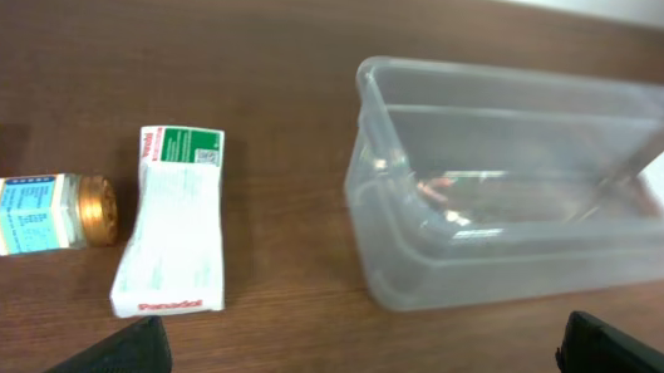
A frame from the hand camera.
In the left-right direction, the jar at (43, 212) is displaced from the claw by 16 cm left.
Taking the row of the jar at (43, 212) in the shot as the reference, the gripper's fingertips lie below it.
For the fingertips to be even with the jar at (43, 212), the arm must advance 10 cm.
